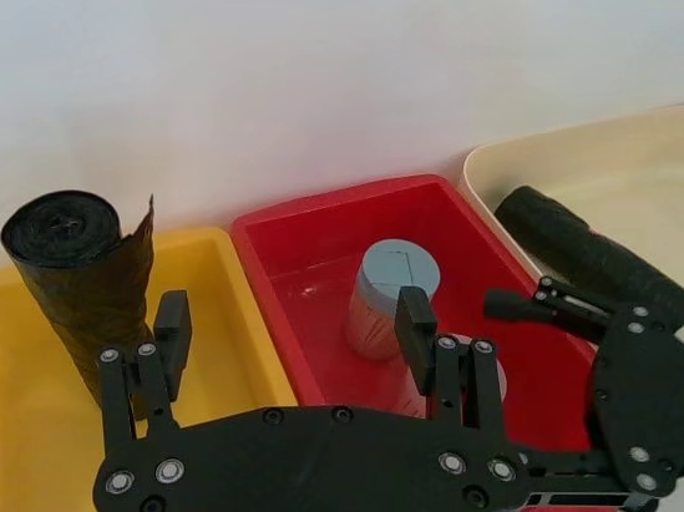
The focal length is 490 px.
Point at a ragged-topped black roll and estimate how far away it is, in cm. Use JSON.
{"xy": [84, 272], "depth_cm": 19.9}
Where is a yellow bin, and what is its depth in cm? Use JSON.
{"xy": [15, 427], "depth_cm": 31.6}
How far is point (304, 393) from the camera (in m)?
0.270
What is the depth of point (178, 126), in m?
0.297
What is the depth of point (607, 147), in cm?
49.5
